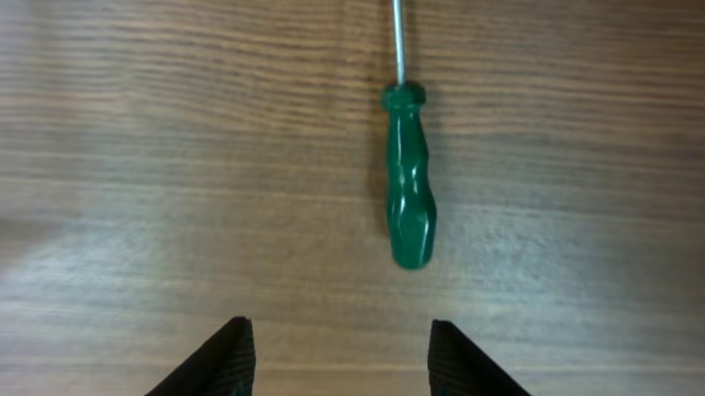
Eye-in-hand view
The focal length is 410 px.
the surface at (658, 157) depth (from camera) ... 167 mm
straight-line distance the surface at (111, 1) to the surface at (87, 284) ... 120 mm
the surface at (507, 52) observed depth ... 147 mm
measured distance the surface at (230, 200) to the surface at (444, 234) ... 91 mm
depth of the surface at (591, 338) ... 208 mm
distance to the surface at (87, 284) minus distance to the surface at (111, 1) ... 47 mm
